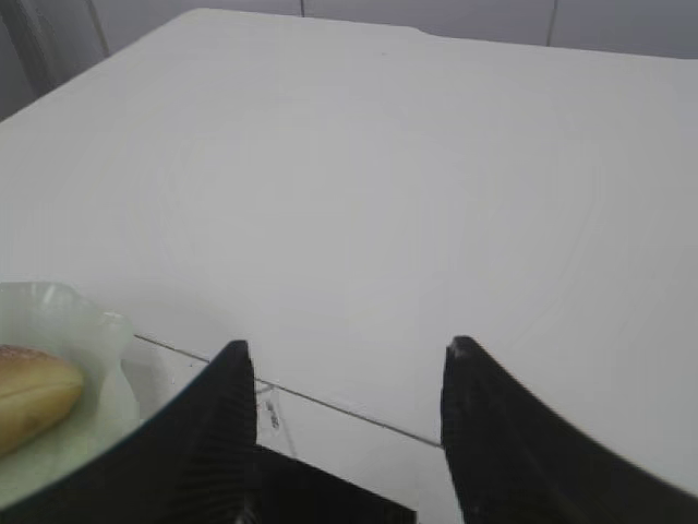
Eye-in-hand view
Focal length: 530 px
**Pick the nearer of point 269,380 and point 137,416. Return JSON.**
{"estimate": "point 137,416"}

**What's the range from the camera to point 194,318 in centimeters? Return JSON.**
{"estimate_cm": 42.1}

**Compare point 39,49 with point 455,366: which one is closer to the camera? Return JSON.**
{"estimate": "point 455,366"}

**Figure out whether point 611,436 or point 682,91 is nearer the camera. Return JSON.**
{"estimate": "point 611,436"}

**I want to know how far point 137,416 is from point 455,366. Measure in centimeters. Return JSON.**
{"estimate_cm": 26.2}

